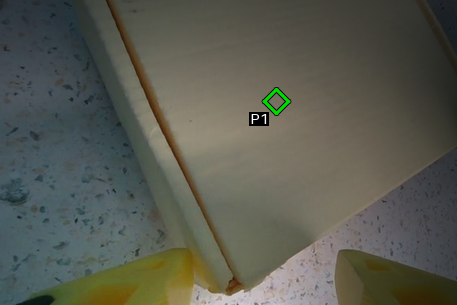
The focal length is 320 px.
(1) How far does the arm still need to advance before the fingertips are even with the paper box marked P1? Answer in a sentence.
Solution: To be level with the paper box marked P1, the gripper must still advance 3.3 cm.
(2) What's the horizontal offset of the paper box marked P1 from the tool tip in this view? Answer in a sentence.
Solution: The side offset from the fingertips to the paper box marked P1 works out to 0.4 cm to the right.
